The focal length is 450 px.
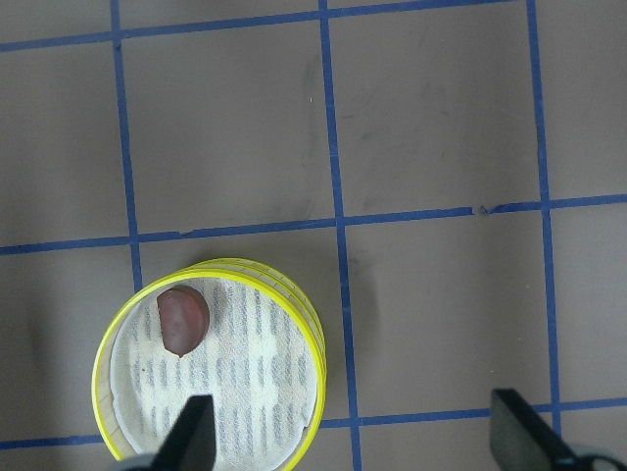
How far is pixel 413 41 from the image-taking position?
0.522 m

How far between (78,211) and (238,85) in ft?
0.793

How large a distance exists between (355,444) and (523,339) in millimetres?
236

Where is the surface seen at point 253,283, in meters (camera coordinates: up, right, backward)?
(-0.045, -0.060, -0.407)

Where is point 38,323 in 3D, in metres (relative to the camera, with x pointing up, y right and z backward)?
(-0.110, -0.340, -0.546)

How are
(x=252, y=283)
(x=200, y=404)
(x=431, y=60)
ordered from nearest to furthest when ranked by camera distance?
(x=200, y=404)
(x=252, y=283)
(x=431, y=60)

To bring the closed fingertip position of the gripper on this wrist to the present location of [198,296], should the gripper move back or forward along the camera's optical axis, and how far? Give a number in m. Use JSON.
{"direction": "forward", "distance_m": 0.281}

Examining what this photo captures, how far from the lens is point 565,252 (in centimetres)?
52.8

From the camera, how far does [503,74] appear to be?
52.1 cm

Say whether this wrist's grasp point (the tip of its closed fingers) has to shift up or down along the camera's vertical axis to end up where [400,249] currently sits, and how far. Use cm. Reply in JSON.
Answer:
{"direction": "up", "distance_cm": 4.0}

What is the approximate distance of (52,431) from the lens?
55.2cm

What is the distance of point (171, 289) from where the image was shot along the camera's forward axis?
42.6 centimetres

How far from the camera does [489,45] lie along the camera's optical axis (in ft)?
1.706

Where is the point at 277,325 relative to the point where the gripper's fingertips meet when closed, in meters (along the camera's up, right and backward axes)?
(-0.032, -0.052, -0.292)

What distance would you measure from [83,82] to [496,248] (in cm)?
52.2

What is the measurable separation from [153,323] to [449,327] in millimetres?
331

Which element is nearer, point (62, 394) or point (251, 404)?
point (251, 404)

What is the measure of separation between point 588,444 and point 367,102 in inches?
19.04

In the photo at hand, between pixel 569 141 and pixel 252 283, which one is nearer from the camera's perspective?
pixel 252 283

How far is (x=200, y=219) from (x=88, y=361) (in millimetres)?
221

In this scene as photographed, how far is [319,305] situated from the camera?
0.537m

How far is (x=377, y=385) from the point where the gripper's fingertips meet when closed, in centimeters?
40.3

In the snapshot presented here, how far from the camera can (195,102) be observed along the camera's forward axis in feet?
1.739

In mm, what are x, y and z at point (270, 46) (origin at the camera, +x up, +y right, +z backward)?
(216, -56, -525)

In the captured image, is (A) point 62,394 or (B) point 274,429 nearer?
(B) point 274,429

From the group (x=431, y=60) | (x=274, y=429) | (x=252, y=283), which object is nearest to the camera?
(x=252, y=283)

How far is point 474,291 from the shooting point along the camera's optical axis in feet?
1.746
